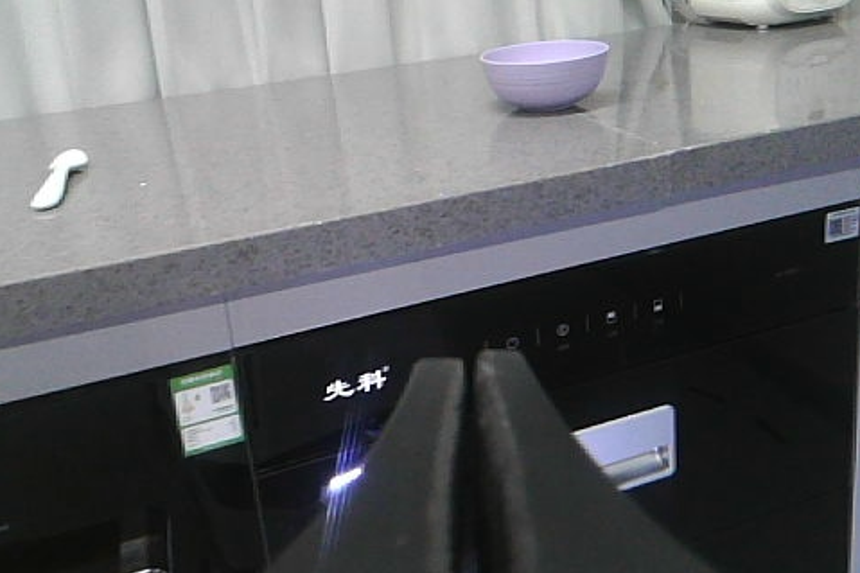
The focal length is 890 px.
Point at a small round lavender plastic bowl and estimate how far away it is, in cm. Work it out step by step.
Location: (537, 76)
Edges: (485, 75), (602, 75)
Size in pixels = 602 - 485 = 117 px
Real size ~ 11.7 cm
Depth = focal length * real size / size in pixels = 890 * 11.7 / 117 = 89.0 cm
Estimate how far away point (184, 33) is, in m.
1.189
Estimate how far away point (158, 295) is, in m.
0.622
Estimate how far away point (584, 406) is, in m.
0.791
